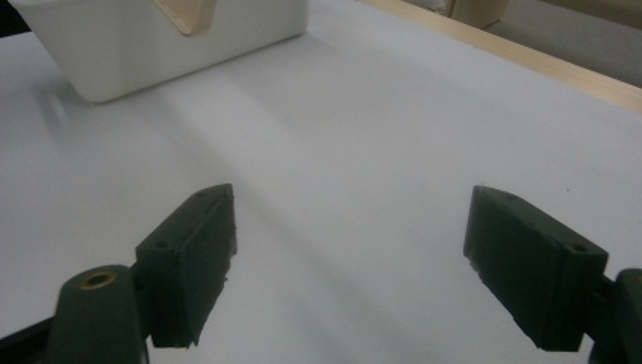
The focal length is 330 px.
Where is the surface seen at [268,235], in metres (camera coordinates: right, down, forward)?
(-0.034, 0.035, 0.216)

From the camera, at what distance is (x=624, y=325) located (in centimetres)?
5.7

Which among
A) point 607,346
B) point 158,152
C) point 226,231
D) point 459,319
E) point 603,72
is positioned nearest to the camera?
point 607,346

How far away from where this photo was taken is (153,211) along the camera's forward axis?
0.23m

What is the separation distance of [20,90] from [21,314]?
10.31 inches

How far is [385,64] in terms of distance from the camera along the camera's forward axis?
0.36 m

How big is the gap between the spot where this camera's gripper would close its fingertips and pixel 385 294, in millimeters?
99

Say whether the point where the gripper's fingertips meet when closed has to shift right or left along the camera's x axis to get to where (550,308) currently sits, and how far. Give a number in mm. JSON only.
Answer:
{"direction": "right", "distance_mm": 39}

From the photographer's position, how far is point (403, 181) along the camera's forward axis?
0.25m

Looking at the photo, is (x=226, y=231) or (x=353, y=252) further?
(x=353, y=252)

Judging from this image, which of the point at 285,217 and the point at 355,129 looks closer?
the point at 285,217

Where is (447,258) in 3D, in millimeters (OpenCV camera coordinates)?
(78, 47, 202)

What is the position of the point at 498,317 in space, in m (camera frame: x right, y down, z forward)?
(0.097, 0.074, 0.177)

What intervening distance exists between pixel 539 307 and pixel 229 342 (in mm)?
151

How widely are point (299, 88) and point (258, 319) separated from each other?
22.6 cm

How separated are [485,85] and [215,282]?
1.097ft

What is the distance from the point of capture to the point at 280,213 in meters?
0.23

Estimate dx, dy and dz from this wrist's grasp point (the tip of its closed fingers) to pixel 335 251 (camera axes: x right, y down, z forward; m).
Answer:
(0.001, 0.037, 0.095)

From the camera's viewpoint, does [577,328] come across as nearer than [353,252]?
Yes

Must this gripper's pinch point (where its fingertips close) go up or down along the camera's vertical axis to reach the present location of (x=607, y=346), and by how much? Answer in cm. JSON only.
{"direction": "down", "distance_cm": 2.4}

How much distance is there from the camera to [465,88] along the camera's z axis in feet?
1.07

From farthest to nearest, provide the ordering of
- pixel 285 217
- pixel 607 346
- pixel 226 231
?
pixel 285 217
pixel 226 231
pixel 607 346

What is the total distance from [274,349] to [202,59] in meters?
0.30

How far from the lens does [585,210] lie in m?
0.22

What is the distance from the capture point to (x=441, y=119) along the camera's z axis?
0.965 feet

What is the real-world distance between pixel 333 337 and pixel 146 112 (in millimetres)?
261

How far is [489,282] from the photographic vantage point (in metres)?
0.09
